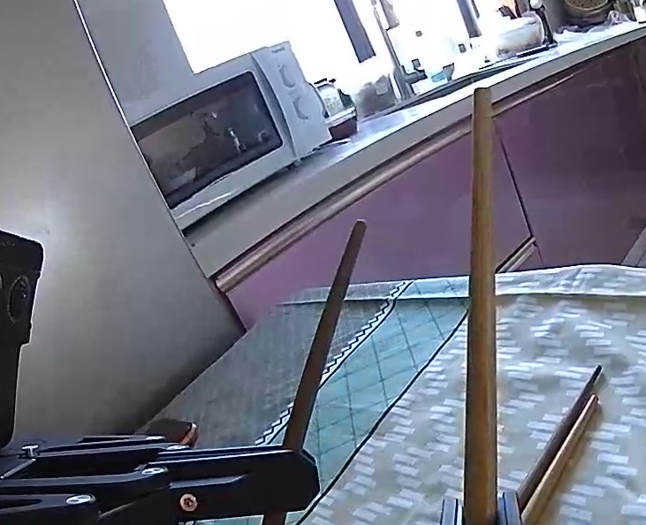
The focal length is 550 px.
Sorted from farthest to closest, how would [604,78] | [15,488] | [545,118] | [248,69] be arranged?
[604,78]
[545,118]
[248,69]
[15,488]

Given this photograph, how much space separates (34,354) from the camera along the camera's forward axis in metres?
0.503

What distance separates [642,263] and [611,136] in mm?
466

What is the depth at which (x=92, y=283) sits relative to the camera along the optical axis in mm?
543

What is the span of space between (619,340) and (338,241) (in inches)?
23.47

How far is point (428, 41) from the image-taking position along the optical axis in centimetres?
173.1

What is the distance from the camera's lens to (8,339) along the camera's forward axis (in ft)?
0.621

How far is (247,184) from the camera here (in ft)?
3.260

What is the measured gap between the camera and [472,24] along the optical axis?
221.1cm

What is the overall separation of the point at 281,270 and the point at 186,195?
26.9 cm

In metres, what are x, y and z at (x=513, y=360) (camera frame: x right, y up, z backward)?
(0.118, -0.060, -0.319)

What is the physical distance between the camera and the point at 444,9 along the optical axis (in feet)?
7.041

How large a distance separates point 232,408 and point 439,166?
0.703 m

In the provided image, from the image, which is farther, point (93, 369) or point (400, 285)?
point (93, 369)

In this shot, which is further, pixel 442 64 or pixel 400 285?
pixel 442 64

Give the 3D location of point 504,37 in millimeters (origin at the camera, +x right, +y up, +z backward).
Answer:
(630, 902, -1905)

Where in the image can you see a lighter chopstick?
(481, 300)

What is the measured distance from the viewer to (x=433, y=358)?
1.186ft
